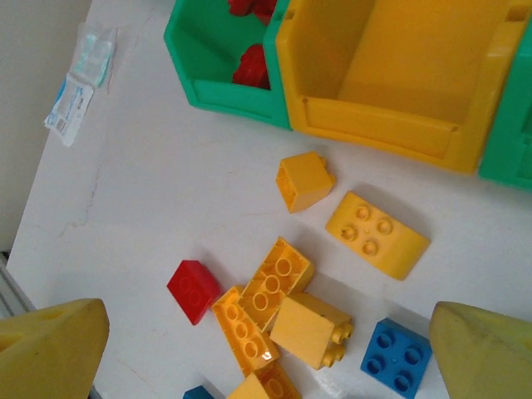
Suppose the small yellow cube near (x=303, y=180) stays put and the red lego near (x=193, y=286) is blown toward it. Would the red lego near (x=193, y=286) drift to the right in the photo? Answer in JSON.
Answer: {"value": "yes"}
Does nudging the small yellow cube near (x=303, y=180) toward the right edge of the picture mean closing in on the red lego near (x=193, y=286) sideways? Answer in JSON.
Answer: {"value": "no"}
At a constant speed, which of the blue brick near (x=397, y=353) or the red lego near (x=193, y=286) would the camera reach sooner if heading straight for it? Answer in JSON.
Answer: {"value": "the blue brick"}
